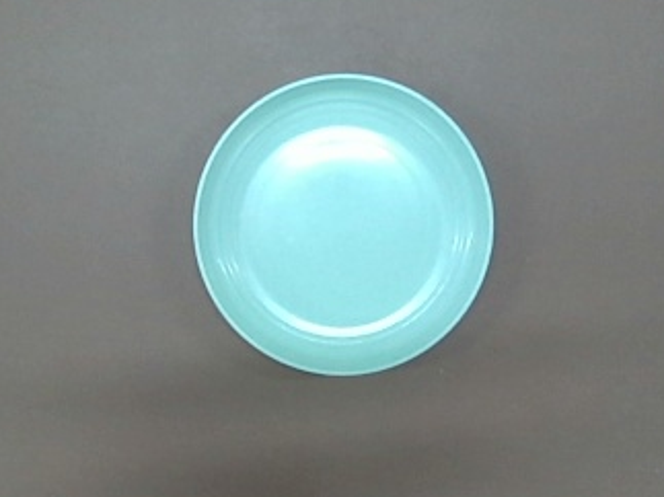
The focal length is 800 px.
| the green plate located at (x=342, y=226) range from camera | 54 centimeters |
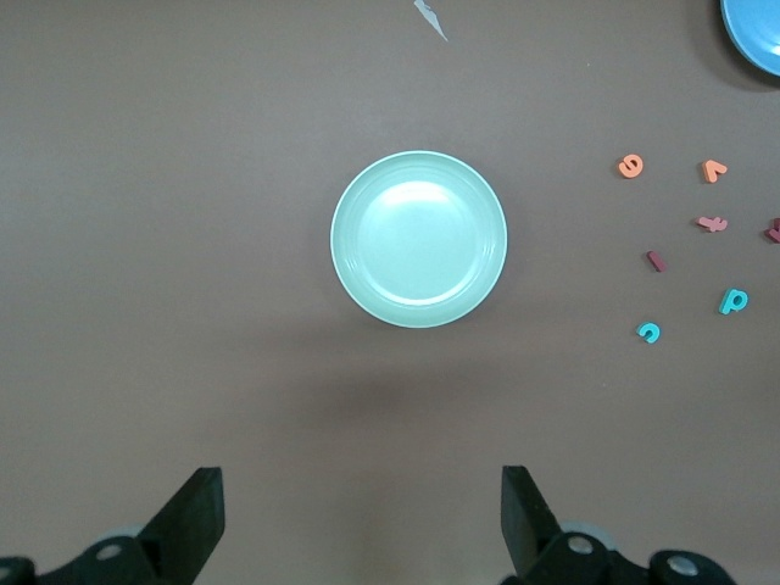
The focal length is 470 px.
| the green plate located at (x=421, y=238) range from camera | 54 centimeters |
